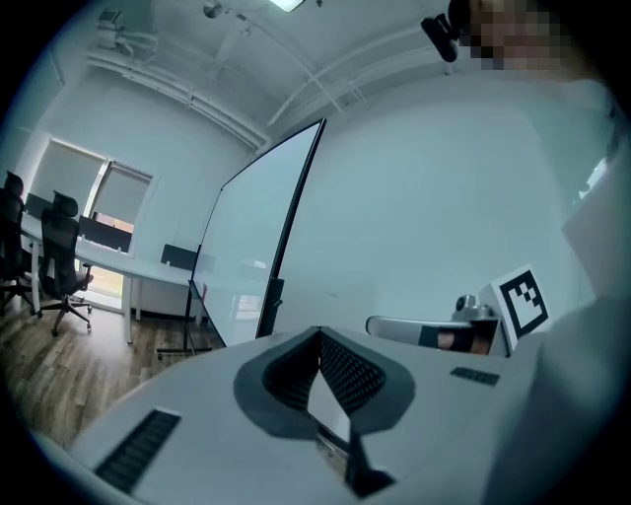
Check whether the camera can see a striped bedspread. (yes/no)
No

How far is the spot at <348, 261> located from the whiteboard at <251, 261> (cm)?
71.9 centimeters

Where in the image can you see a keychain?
Can't see any keychain

